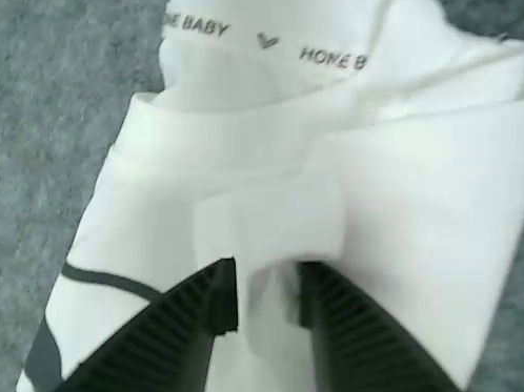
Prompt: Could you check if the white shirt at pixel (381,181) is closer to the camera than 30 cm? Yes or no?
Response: Yes.

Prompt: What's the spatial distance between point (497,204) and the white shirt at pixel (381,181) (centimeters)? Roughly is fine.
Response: 3 cm.

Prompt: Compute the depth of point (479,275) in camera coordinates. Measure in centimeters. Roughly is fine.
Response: 12 cm.

